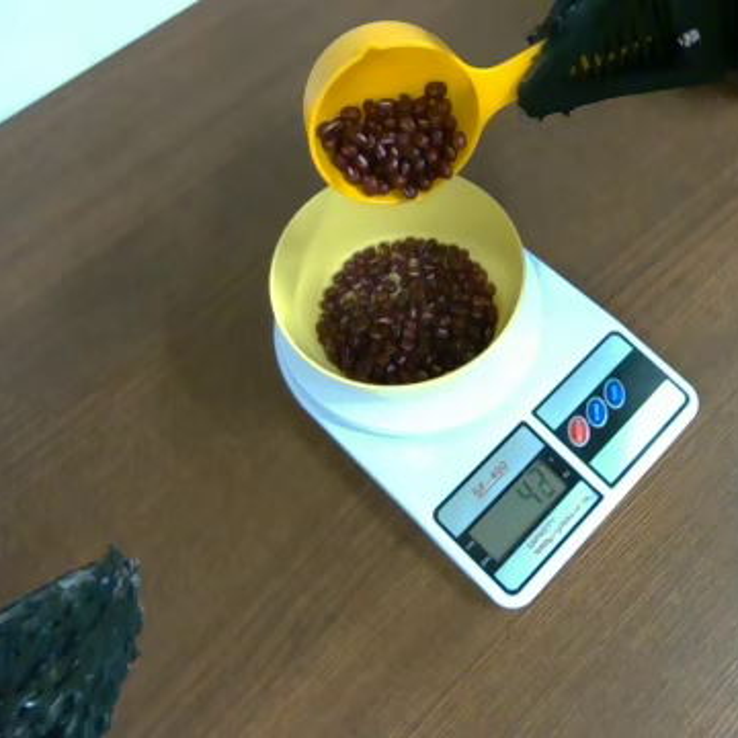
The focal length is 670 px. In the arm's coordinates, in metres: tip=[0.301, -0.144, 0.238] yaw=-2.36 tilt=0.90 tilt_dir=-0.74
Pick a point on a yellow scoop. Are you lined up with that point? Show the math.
Yellow scoop: at (384, 58)
Spot straight below the gripper: (482, 661)
Offset right in the image ≈ -0.028 m
Offset up in the image ≈ 0.180 m
Image right, in the arm's axes = (cos(yaw), sin(yaw)) = (cos(-2.36), sin(-2.36)) = (-0.710, -0.704)
Image up, in the arm's axes = (-sin(yaw), cos(yaw)) = (0.704, -0.710)
Move = offset right × image right + offset up × image up = -0.028 × (-0.710, -0.704) + 0.180 × (0.704, -0.710) = (0.147, -0.108) m
Target = tip + move = (0.301, -0.144) + (0.147, -0.108) = (0.448, -0.252) m
Length of the move = √(0.147² + (-0.108)²) = 0.182 m
Lined up (within 0.02 m)? 0.182 ≥ 0.02, so no
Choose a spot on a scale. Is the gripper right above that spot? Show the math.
Scale: at (507, 482)
Spot straight below the gripper: (482, 661)
Offset right in the image ≈ 0.013 m
Offset up in the image ≈ 0.081 m
Image right, in the arm's axes = (cos(yaw), sin(yaw)) = (cos(-2.36), sin(-2.36)) = (-0.710, -0.704)
Image up, in the arm's axes = (-sin(yaw), cos(yaw)) = (0.704, -0.710)
Move = offset right × image right + offset up × image up = 0.013 × (-0.710, -0.704) + 0.081 × (0.704, -0.710) = (0.048, -0.067) m
Target = tip + move = (0.301, -0.144) + (0.048, -0.067) = (0.349, -0.211) m
Length of the move = √(0.048² + (-0.067)²) = 0.082 m
Lined up (within 0.02 m)? 0.082 ≥ 0.02, so no
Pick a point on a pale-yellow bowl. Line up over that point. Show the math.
Pale-yellow bowl: at (339, 226)
Spot straight below the gripper: (482, 661)
Offset right in the image ≈ -0.071 m
Offset up in the image ≈ 0.204 m
Image right, in the arm's axes = (cos(yaw), sin(yaw)) = (cos(-2.36), sin(-2.36)) = (-0.710, -0.704)
Image up, in the arm's axes = (-sin(yaw), cos(yaw)) = (0.704, -0.710)
Move = offset right × image right + offset up × image up = -0.071 × (-0.710, -0.704) + 0.204 × (0.704, -0.710) = (0.194, -0.095) m
Target = tip + move = (0.301, -0.144) + (0.194, -0.095) = (0.495, -0.239) m
Length of the move = √(0.194² + (-0.095)²) = 0.216 m
Lined up before moving (within 0.02 m)? 0.216 ≥ 0.02, so no
